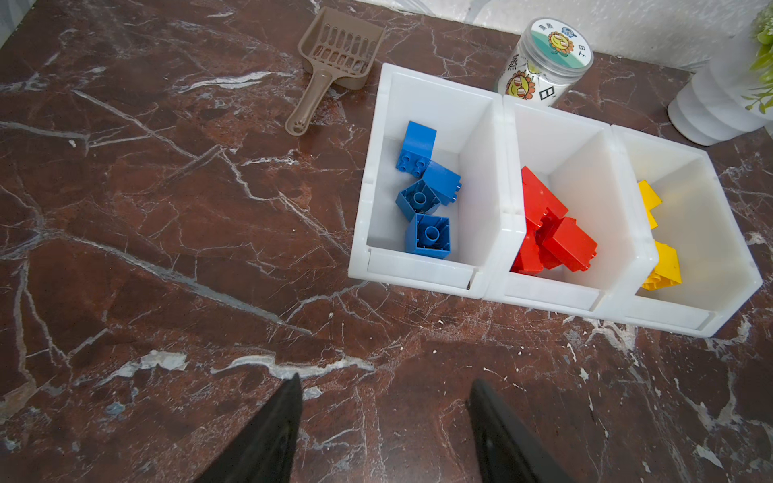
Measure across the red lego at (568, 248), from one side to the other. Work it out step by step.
Actual size: about 3.5 cm
Edges: (559, 260), (583, 231)
Apparent size = sqrt((583 - 559)^2 + (260 - 231)^2) = 38 px
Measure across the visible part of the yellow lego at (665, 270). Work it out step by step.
Actual size: about 4.3 cm
Edges: (660, 288), (672, 248)
Apparent size = sqrt((672 - 660)^2 + (288 - 248)^2) = 42 px
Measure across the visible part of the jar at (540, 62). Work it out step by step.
Actual size: about 7.8 cm
Edges: (514, 49), (576, 80)
Apparent size = sqrt((576 - 514)^2 + (80 - 49)^2) = 69 px
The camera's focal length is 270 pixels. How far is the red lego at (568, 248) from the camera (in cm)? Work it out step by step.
Depth = focal length * actual size / apparent size = 270 * 3.5 / 38 = 24.9 cm
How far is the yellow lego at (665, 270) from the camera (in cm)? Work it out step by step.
Depth = focal length * actual size / apparent size = 270 * 4.3 / 42 = 27.6 cm
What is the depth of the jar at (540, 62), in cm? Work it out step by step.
Depth = focal length * actual size / apparent size = 270 * 7.8 / 69 = 30.5 cm
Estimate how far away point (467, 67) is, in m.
0.401
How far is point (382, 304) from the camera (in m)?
0.253
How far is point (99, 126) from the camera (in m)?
0.265
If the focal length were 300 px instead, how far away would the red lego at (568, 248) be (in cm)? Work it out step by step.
Depth = focal length * actual size / apparent size = 300 * 3.5 / 38 = 27.6 cm
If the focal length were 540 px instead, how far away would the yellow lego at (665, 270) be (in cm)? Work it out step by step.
Depth = focal length * actual size / apparent size = 540 * 4.3 / 42 = 55.3 cm
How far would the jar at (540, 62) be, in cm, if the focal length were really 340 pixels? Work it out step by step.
Depth = focal length * actual size / apparent size = 340 * 7.8 / 69 = 38.4 cm
